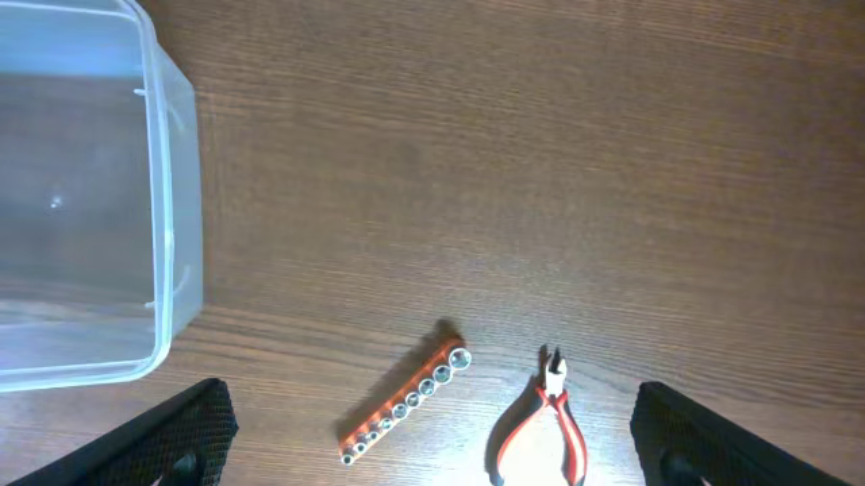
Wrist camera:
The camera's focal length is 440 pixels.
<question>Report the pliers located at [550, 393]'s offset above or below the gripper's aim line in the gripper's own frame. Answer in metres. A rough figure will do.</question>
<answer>Move 0.17 m down.</answer>
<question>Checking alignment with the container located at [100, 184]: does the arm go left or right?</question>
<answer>Left, I think.</answer>
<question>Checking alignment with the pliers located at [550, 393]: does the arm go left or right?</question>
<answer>Right, I think.</answer>
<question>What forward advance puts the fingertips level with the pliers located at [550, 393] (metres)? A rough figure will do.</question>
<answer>About 0.18 m, forward only.</answer>
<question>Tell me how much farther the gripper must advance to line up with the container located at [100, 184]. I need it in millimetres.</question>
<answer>Close to 213 mm.</answer>
